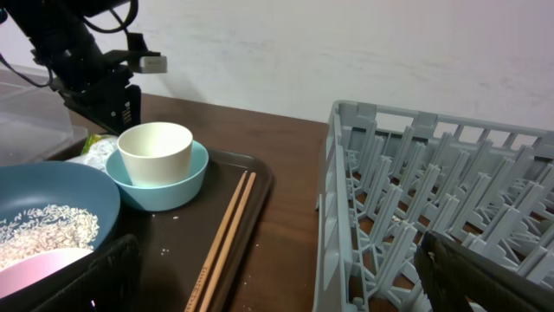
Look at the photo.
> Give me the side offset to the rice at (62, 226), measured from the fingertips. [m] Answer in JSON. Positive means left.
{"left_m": 0.220}
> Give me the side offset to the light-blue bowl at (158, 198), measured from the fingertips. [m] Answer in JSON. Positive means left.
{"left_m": 0.126}
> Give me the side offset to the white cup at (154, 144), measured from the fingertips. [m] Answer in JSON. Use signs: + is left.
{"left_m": 0.143}
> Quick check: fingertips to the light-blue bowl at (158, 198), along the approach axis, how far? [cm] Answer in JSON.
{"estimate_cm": 18.3}
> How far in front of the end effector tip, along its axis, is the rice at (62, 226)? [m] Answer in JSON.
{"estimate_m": 0.158}
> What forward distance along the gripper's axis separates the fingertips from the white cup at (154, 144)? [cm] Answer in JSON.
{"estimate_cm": 23.2}
